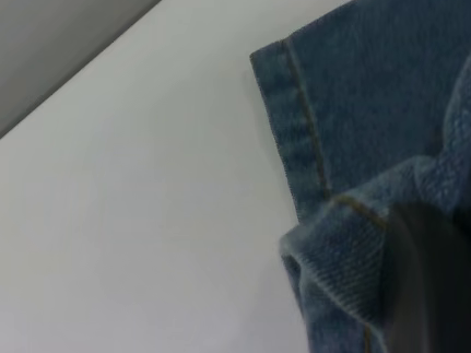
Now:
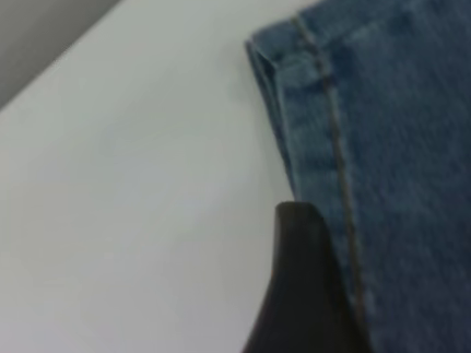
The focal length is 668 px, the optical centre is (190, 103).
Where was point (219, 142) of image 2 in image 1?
[230, 164]
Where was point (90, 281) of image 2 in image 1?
[106, 291]
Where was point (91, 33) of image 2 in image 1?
[112, 58]
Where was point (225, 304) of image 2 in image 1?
[233, 315]
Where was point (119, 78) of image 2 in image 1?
[138, 101]
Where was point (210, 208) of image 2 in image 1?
[221, 225]
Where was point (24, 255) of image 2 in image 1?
[44, 264]
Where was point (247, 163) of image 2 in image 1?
[256, 184]
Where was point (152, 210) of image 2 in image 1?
[166, 226]
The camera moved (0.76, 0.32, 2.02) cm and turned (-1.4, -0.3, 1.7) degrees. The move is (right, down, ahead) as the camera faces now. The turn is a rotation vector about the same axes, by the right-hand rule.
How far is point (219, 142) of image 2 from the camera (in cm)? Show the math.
Match in image 1: (230, 164)
Lens distortion: small
With the camera's turn undone = (230, 164) rotated by (1.4, 0.3, -1.7) degrees = (235, 146)
Parallax in x = 235 - 219 = 16 px
Pixels from centre = 235 - 190 = 45 px
Depth = (focal length · move right - pixels from centre · move ahead) / parallax = (668 · 0.76 - 45 · 2.02) / 16 = (507.68 - 90.9) / 16 = 416.78 / 16 = 26.0 cm
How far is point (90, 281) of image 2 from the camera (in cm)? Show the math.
Match in image 1: (106, 291)
Lens distortion: small
With the camera's turn undone = (106, 291) rotated by (1.4, 0.3, -1.7) degrees = (115, 276)
Parallax in x = 115 - 90 = 25 px
Pixels from centre = 115 - 190 = -75 px
Depth = (focal length · move right - pixels from centre · move ahead) / parallax = (668 · 0.76 - (-75) · 2.02) / 25 = (507.68 - (-151.5)) / 25 = 659.18 / 25 = 26.4 cm
